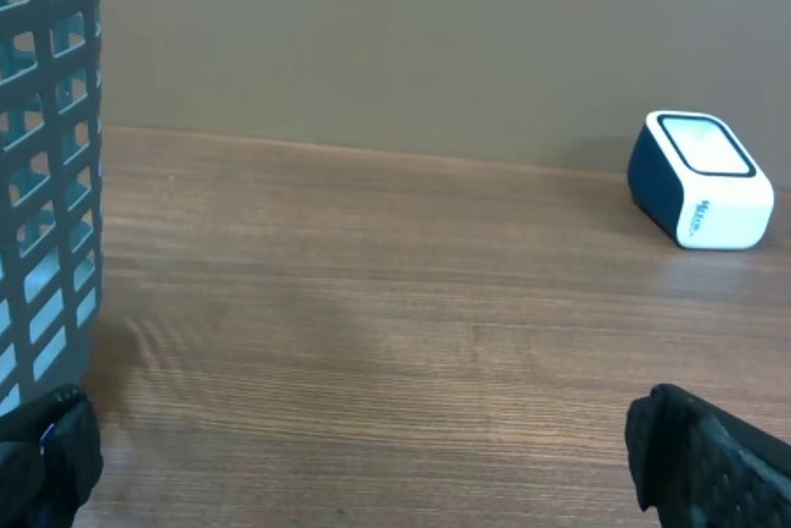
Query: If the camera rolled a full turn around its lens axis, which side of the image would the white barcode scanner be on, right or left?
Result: Right.
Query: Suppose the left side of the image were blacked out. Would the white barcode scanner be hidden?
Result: No.
